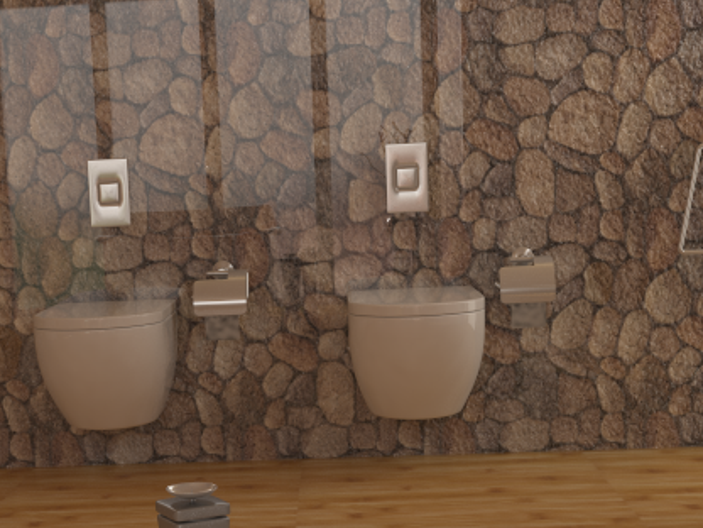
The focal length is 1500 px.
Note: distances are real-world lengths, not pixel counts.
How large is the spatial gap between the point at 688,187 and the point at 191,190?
4.71ft

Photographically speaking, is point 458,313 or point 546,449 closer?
point 458,313

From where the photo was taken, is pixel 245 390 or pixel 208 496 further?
pixel 245 390

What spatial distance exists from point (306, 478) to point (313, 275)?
2.03ft

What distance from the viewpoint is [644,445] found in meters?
4.55

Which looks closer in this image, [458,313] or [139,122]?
[458,313]

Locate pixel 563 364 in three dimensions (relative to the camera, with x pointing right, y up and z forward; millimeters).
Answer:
(623, -301, 4534)

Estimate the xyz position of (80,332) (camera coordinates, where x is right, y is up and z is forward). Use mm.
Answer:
(-729, -181, 3996)

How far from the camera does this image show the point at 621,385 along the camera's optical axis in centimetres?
454

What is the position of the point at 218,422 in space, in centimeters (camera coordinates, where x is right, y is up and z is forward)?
(-40, -48, 453)

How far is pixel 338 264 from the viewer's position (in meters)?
4.50

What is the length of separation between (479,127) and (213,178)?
784 millimetres

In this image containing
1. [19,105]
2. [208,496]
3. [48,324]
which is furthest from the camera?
[19,105]

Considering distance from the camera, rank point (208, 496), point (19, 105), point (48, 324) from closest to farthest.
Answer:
point (208, 496), point (48, 324), point (19, 105)

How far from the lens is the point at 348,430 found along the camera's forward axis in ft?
14.9

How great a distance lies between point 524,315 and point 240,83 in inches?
41.9

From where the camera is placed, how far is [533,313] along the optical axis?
438 cm

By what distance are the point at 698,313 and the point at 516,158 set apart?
700 mm

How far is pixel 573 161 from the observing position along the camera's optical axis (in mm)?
4493

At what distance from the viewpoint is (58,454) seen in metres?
4.53

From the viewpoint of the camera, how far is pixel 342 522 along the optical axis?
12.3 feet

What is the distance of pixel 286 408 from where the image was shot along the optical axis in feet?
14.9

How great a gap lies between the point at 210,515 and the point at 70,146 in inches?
107
